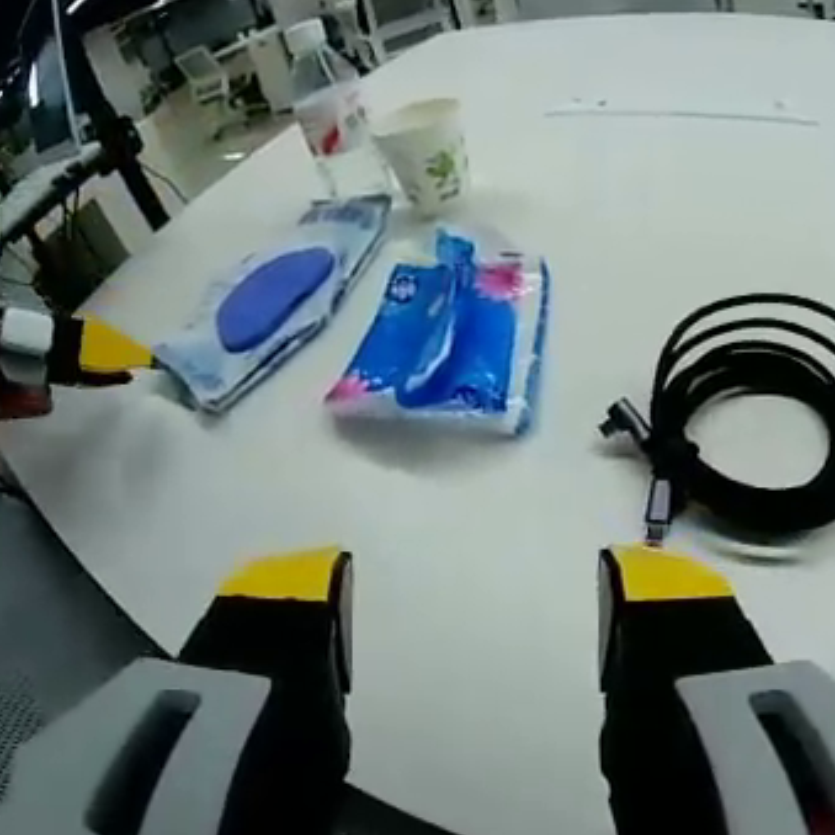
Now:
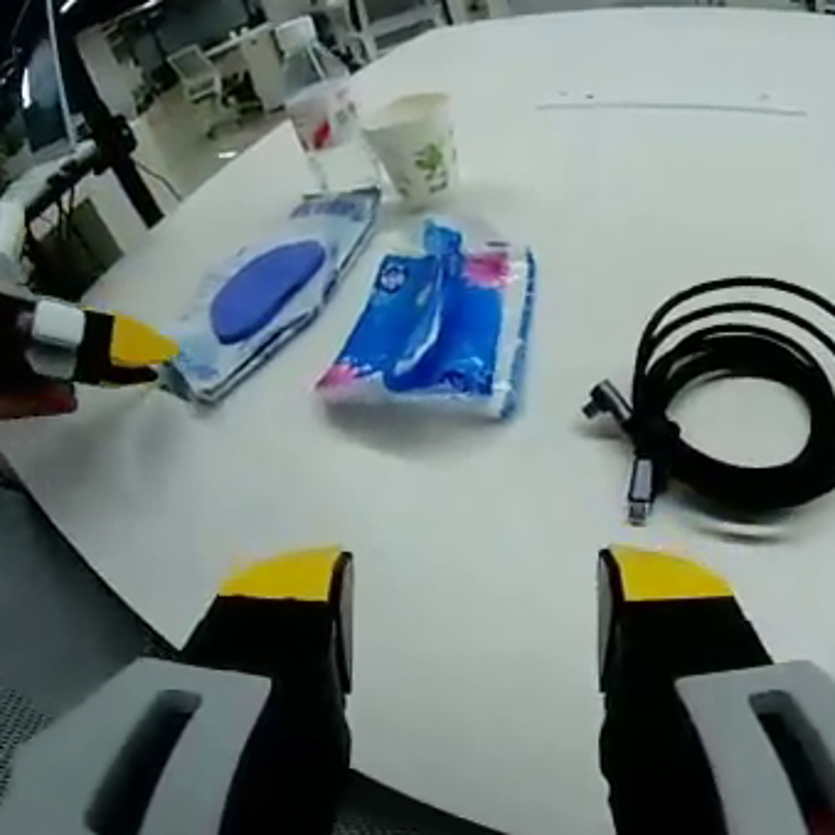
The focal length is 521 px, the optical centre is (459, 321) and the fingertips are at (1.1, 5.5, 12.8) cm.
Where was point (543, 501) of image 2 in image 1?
[557, 520]
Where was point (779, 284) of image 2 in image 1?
[800, 300]
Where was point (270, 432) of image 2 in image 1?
[277, 444]
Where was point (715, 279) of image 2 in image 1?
[736, 295]
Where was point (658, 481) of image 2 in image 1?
[677, 502]
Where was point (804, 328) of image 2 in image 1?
[823, 345]
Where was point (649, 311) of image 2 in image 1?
[669, 327]
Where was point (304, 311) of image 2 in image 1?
[312, 321]
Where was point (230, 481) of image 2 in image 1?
[237, 493]
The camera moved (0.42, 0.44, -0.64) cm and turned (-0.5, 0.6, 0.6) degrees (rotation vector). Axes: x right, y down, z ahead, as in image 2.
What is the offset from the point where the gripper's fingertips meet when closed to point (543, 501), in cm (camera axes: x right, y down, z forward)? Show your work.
Same point in image 1: (557, 520)
Lens distortion: too large to triangulate
Depth ≈ 20.7 cm
Right of the camera ≈ 3.5 cm
Down from the camera ≈ 7.5 cm
From the fingertips = (right, down, depth) - fingertips = (3.5, 7.5, 20.7) - (1.1, 5.5, 12.8) = (2.4, 2.0, 7.9) cm
Between the fingers? no
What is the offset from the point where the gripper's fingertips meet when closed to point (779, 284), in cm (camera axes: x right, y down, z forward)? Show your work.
Same point in image 1: (800, 300)
Lens distortion: too large to triangulate
Depth ≈ 23.9 cm
Right of the camera ≈ 17.0 cm
Down from the camera ≈ -2.0 cm
From the fingertips = (right, down, depth) - fingertips = (17.0, -2.0, 23.9) - (1.1, 5.5, 12.8) = (15.9, -7.5, 11.1) cm
Between the fingers? no
